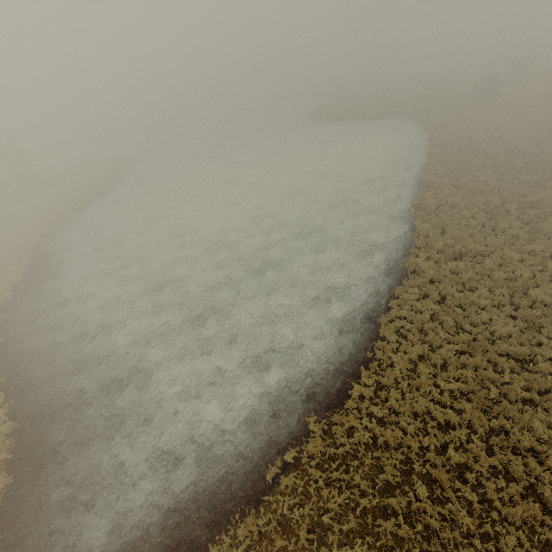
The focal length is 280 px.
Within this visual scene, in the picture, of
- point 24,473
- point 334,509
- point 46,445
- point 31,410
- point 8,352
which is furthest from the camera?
point 8,352

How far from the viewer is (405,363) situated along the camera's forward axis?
37.2 ft

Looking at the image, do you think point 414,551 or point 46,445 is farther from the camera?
point 46,445

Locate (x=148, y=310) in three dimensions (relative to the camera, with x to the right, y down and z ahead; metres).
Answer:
(-8.17, 2.19, 17.72)

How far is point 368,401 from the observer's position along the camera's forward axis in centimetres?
1084

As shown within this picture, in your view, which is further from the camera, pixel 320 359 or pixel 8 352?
pixel 8 352

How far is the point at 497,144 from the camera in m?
26.8

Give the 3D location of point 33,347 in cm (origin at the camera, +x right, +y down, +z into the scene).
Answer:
(-1469, 431, 1670)

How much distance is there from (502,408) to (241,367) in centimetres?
1030

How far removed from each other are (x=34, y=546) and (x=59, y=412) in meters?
5.00

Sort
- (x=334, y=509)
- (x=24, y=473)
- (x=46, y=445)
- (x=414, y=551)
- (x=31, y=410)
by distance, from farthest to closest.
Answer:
(x=31, y=410), (x=46, y=445), (x=24, y=473), (x=334, y=509), (x=414, y=551)

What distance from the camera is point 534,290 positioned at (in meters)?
12.8

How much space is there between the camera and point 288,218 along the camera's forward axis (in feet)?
79.2

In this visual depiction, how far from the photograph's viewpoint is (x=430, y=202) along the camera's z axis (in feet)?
69.1

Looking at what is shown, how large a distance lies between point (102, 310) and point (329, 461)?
653 inches

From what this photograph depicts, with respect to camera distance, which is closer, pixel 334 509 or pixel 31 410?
pixel 334 509

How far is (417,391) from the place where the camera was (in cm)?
1094

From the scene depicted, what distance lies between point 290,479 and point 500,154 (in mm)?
31370
